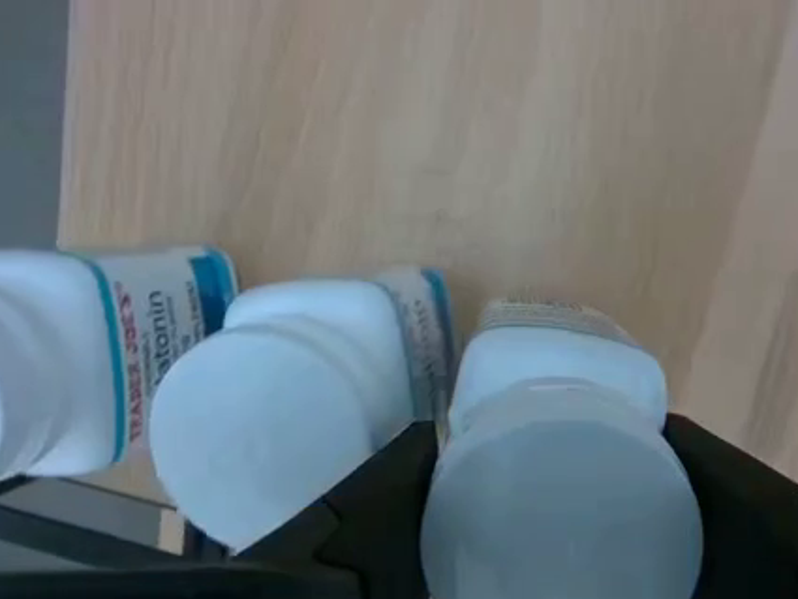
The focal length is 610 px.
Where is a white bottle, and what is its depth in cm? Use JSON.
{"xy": [32, 340], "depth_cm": 11.5}
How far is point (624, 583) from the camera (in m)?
0.080
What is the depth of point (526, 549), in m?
0.080
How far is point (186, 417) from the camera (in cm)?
10.9
